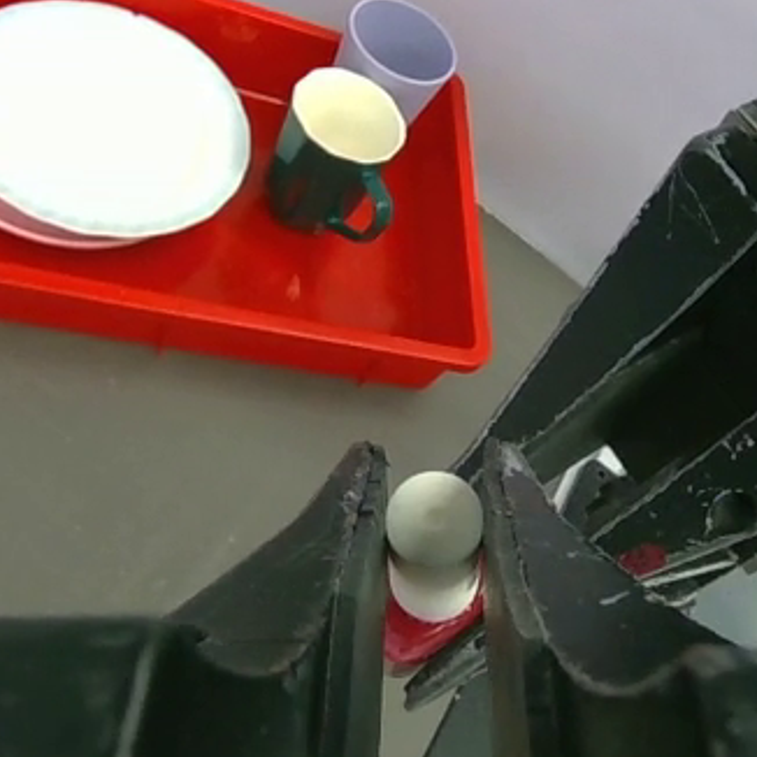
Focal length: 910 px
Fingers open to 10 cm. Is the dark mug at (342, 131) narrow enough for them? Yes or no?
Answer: yes
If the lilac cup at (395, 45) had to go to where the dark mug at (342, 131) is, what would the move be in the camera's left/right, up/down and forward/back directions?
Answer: 3.4 cm left, 8.6 cm down, 7.8 cm back
